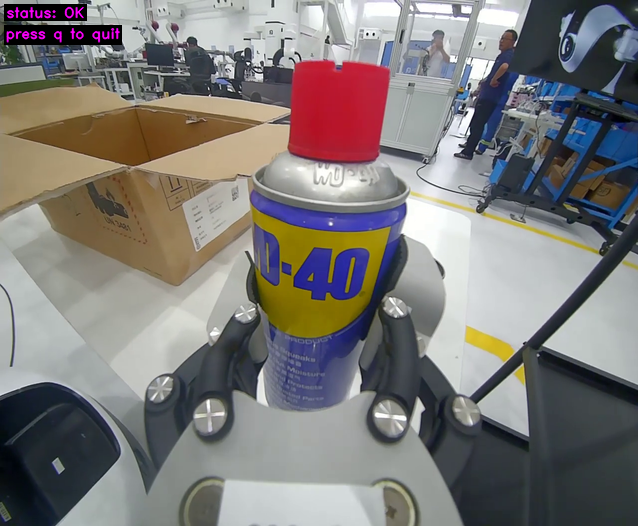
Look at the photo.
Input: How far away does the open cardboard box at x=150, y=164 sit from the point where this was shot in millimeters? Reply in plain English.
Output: Roughly 220 millimeters.
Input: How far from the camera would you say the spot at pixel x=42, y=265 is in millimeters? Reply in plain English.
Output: Its depth is about 329 millimeters.
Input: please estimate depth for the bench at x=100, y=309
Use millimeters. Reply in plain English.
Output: Somewhere near 282 millimeters.
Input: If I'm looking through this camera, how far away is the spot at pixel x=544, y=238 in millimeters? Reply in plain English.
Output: Approximately 1776 millimeters.
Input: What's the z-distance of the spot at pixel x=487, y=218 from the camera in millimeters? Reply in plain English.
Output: About 1967 millimeters from the camera.
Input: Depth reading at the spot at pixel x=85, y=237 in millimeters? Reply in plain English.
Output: The camera is 351 millimeters from the spot at pixel x=85, y=237.
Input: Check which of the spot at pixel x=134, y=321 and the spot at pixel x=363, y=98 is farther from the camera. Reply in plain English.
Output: The spot at pixel x=134, y=321 lies farther out.
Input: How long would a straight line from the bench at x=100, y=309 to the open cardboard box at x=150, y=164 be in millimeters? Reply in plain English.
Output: roughly 193 millimeters
